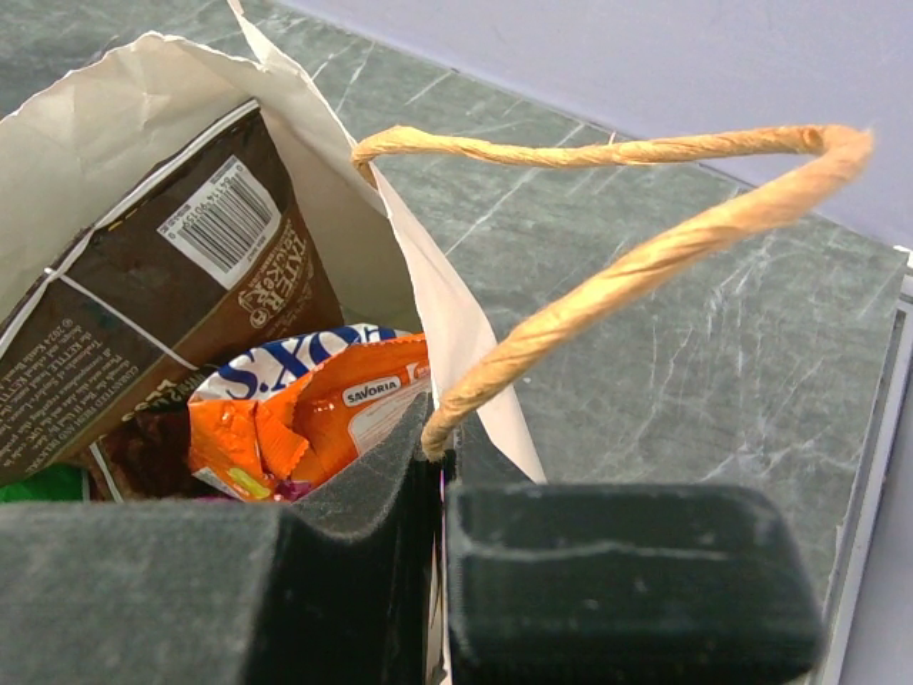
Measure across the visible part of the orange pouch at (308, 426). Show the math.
True size ≈ 9.4 cm
Opposite edges: (190, 464), (423, 390)
Apparent size = sqrt((423 - 190)^2 + (464 - 390)^2) = 244 px
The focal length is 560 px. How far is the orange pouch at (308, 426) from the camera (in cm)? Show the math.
Distance from the camera = focal length * true size / apparent size = 560 * 9.4 / 244 = 21.6 cm
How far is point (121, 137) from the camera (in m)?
0.194
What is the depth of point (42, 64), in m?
0.583
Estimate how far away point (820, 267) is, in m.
0.505
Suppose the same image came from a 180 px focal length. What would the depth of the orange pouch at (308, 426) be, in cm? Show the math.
Distance from the camera = focal length * true size / apparent size = 180 * 9.4 / 244 = 6.9 cm
